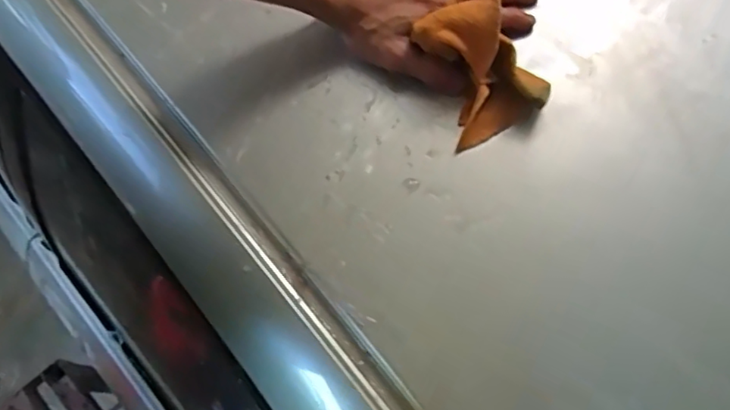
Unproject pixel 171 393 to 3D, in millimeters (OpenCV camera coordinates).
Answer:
(-257, 255, 803)

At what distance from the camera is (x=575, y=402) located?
0.411 metres

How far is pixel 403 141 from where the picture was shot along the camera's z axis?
474mm

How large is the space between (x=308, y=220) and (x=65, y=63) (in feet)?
0.992

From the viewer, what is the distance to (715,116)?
0.448 metres

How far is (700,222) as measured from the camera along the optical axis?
16.66 inches

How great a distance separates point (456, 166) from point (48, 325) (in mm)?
1966

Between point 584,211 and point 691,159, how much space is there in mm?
97

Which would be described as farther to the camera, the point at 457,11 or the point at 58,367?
the point at 58,367

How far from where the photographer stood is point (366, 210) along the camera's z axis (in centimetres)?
46.1

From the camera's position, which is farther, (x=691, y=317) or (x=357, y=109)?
(x=357, y=109)

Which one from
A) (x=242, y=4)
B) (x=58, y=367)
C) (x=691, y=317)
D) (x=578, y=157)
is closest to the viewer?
(x=691, y=317)

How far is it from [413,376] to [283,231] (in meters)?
0.151

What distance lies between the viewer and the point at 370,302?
443mm

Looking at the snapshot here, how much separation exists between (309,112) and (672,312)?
331 mm

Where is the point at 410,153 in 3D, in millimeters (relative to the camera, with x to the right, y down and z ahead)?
(38, -42, 471)

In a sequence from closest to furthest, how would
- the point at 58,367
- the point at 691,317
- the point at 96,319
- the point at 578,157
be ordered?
the point at 691,317, the point at 578,157, the point at 96,319, the point at 58,367

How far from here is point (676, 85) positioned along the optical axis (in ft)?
1.519

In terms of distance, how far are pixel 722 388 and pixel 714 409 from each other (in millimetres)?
17

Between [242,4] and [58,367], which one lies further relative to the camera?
[58,367]

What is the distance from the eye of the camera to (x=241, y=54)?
1.687 feet

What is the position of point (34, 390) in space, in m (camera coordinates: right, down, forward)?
(-0.646, 0.369, 1.212)

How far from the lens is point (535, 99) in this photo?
17.55 inches
